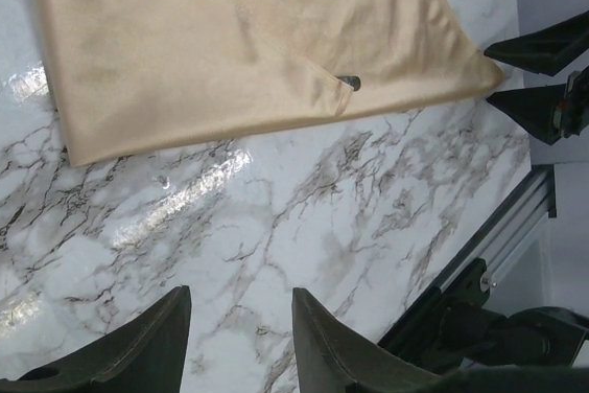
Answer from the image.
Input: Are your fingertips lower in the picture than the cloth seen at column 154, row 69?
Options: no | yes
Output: yes
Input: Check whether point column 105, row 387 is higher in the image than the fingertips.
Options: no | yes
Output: no
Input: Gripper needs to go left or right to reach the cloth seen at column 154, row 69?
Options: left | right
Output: left
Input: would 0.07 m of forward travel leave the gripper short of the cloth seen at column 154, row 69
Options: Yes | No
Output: Yes
